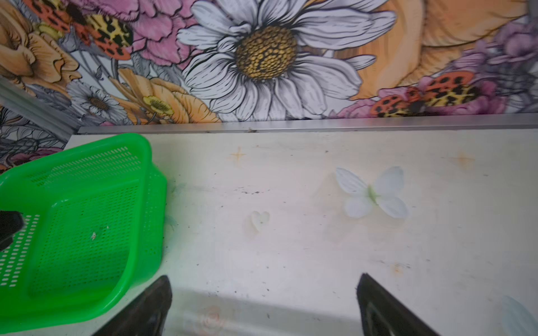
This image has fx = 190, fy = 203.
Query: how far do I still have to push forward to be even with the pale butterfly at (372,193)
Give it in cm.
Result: ~19.7cm
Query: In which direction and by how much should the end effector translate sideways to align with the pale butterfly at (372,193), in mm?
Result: right by 177mm
